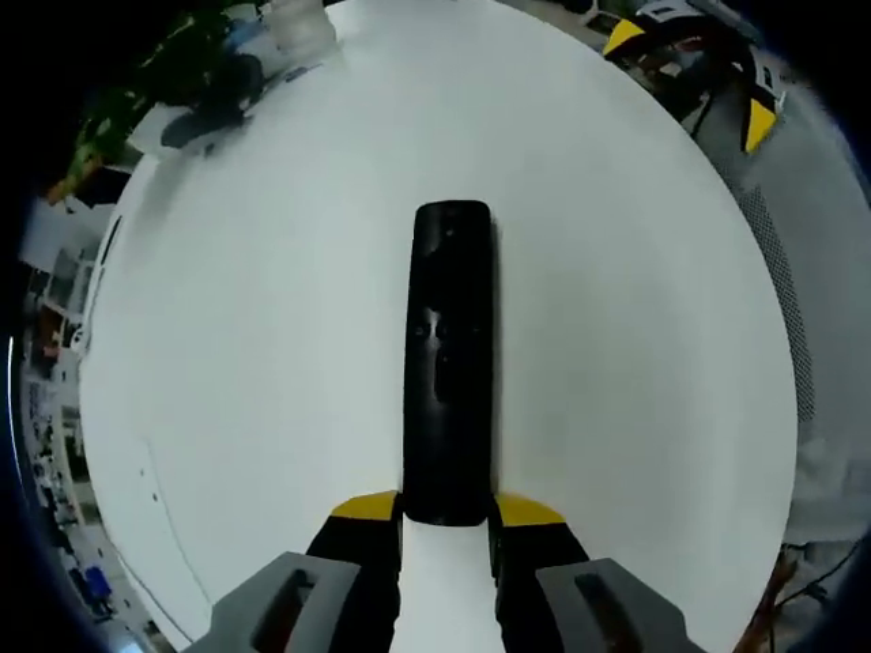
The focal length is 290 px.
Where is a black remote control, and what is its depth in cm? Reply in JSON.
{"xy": [449, 327], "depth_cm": 11.2}
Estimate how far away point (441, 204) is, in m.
0.119
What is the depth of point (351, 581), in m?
0.048
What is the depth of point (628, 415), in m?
0.121
